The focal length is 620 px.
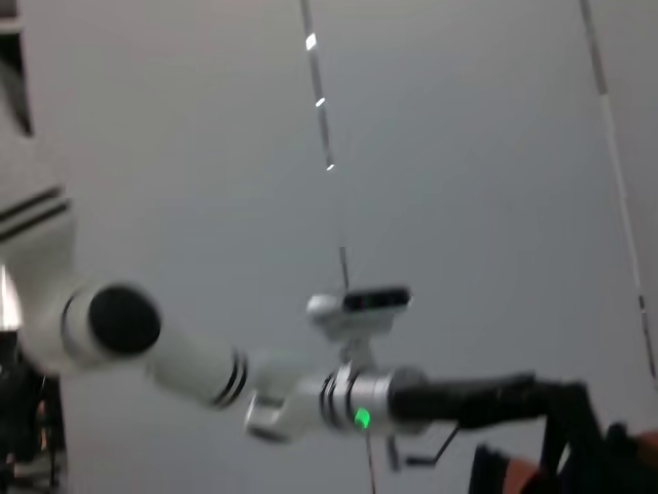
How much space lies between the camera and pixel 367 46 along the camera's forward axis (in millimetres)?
886

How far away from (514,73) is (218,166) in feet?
1.439

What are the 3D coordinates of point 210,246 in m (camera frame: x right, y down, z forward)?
(-0.173, -0.003, 0.858)

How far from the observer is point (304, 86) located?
878mm

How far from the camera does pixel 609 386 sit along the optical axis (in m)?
0.871

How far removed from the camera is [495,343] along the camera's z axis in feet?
2.848

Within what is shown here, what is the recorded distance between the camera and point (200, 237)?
2.816ft

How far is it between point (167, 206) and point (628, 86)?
2.162ft

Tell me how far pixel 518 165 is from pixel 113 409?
65.0 cm

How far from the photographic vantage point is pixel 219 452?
0.847 m

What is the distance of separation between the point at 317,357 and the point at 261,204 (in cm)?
22.6

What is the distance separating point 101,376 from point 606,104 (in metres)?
0.797

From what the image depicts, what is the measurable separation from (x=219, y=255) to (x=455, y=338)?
34.7cm

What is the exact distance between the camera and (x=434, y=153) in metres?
0.879

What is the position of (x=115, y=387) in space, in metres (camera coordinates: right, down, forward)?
(-0.297, 0.187, 0.845)

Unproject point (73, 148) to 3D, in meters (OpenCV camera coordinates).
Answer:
(-0.358, -0.136, 0.857)

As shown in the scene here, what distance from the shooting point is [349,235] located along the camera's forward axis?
34.15 inches

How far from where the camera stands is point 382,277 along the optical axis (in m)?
0.866
